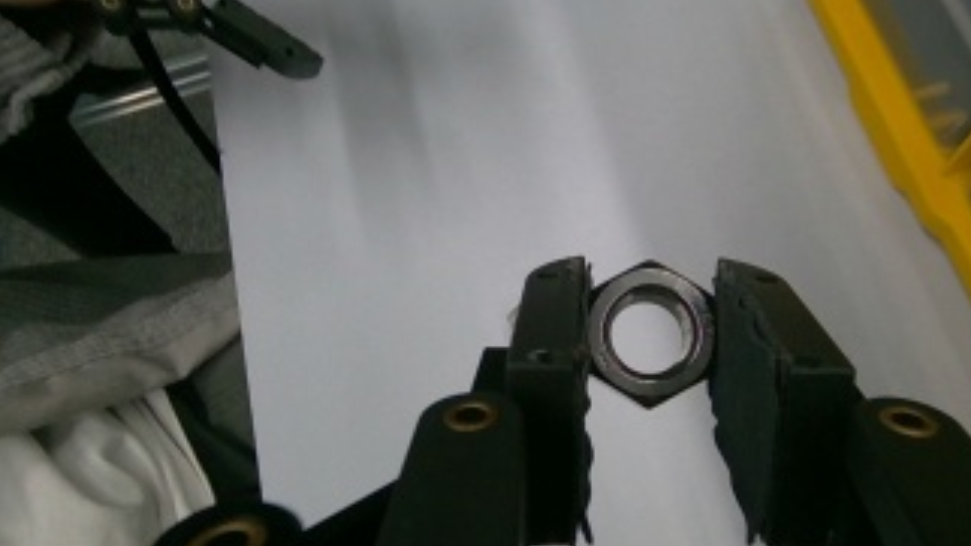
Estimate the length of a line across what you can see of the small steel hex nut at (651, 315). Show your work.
Real span ≈ 2.3 cm
Edges: (651, 263), (651, 405)
Span in pixels = 405 − 263 = 142 px
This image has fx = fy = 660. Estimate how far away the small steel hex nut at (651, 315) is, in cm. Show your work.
Distance from the camera = focal length × real span / span in pixels = 660 × 2.3 / 142 = 10.7 cm
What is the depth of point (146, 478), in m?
0.359
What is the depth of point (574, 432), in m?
0.078
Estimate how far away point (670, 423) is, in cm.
27.5
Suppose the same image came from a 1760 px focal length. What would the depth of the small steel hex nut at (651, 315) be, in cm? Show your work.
Distance from the camera = focal length × real span / span in pixels = 1760 × 2.3 / 142 = 28.5 cm
